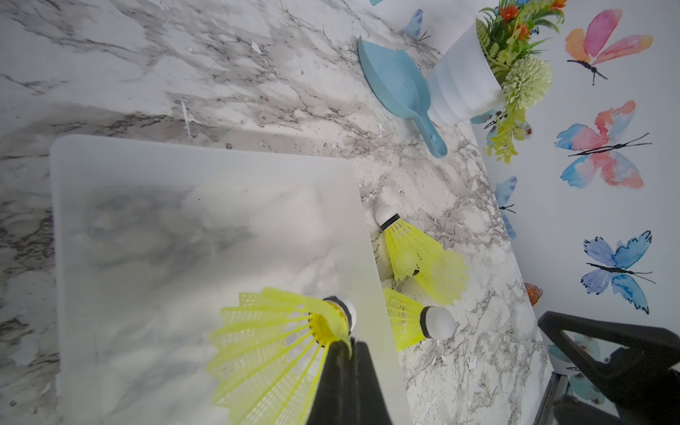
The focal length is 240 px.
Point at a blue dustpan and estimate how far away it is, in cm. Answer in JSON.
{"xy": [393, 74], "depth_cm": 39.0}
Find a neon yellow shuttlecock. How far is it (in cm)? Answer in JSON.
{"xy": [412, 245], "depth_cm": 26.9}
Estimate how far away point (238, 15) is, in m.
0.24
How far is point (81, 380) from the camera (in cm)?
12.5
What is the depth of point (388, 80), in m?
0.38
